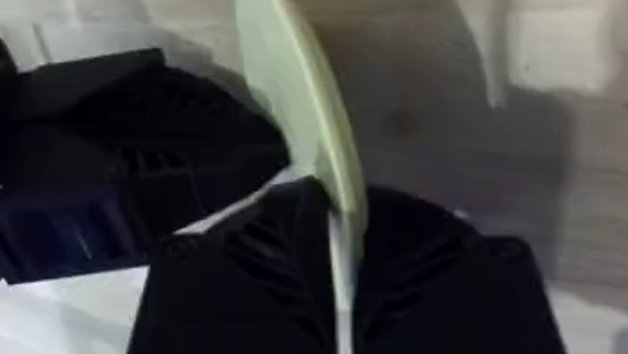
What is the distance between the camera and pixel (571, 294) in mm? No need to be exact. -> 219 mm.
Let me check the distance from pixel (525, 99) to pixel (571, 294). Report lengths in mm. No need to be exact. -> 69 mm.
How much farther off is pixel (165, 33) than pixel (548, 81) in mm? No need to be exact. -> 86 mm.
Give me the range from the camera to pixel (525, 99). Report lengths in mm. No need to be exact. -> 201 mm.
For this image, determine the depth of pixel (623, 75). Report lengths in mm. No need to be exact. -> 181 mm.
